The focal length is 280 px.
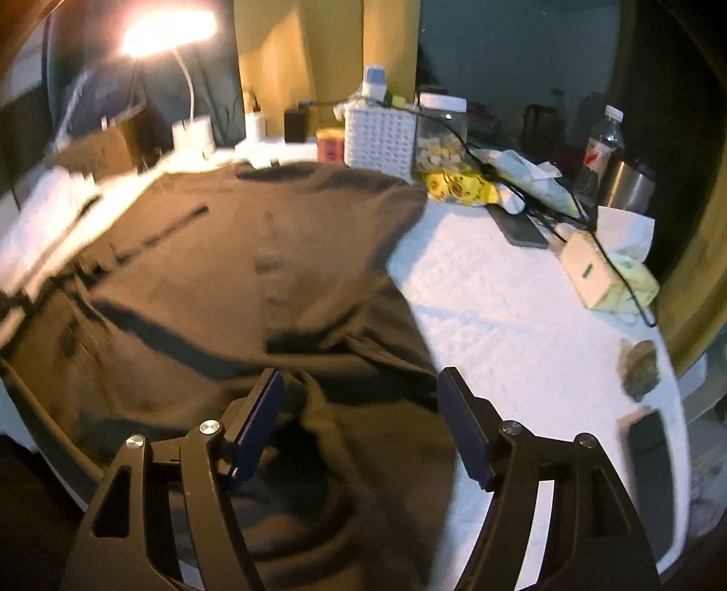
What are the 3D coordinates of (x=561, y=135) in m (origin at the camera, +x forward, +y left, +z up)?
(0.472, -0.496, 0.394)

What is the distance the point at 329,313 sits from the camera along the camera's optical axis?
198mm

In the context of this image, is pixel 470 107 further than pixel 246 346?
Yes

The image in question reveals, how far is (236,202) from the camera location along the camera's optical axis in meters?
0.324

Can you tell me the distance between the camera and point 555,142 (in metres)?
0.488

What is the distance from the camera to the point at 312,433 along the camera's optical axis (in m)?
0.148

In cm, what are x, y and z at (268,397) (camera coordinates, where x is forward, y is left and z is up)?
(9.4, 3.4, -3.7)

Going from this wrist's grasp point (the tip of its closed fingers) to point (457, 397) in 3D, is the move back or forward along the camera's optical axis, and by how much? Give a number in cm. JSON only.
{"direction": "back", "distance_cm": 4.0}

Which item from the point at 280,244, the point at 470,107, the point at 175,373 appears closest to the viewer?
the point at 175,373

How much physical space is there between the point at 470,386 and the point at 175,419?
0.200m

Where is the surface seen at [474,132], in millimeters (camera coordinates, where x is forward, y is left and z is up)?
(551, -273, 390)

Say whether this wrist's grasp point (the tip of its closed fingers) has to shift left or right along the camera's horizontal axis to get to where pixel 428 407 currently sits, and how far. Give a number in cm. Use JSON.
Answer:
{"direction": "right", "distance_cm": 4.0}

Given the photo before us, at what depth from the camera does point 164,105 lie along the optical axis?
0.395 meters

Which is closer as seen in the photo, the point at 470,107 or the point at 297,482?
the point at 297,482

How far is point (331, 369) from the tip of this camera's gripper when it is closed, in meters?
0.044

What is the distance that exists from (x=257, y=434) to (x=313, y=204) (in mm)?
287

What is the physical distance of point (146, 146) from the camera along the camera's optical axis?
0.459 metres

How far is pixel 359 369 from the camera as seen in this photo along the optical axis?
0.552 feet

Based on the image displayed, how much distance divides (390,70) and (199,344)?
0.416 meters

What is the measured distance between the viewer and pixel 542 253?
287mm

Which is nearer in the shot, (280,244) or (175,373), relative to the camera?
(175,373)

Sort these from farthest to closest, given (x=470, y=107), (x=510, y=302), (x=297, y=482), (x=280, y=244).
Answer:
1. (x=470, y=107)
2. (x=280, y=244)
3. (x=510, y=302)
4. (x=297, y=482)

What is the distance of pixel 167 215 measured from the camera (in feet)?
0.982

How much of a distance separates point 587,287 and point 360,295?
243 millimetres

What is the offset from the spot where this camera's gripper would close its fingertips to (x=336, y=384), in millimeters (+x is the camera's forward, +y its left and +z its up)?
(36, 15, -18)

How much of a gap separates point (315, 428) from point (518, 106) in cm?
76.6

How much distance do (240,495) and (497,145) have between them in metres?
0.772
